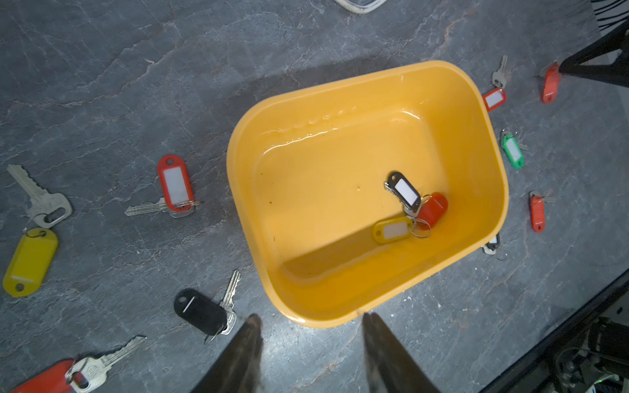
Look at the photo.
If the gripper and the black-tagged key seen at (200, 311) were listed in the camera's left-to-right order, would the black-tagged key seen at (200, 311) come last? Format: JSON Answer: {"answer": "no"}
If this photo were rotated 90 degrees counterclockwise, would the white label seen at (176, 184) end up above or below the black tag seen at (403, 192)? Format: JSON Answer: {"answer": "below"}
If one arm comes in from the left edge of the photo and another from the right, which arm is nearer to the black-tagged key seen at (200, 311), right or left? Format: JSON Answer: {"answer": "left"}
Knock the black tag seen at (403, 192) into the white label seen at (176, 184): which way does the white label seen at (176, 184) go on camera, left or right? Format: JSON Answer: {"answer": "left"}
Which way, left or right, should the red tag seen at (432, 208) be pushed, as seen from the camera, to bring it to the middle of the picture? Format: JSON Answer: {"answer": "left"}
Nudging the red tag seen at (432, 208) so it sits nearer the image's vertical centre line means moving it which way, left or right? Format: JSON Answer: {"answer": "left"}
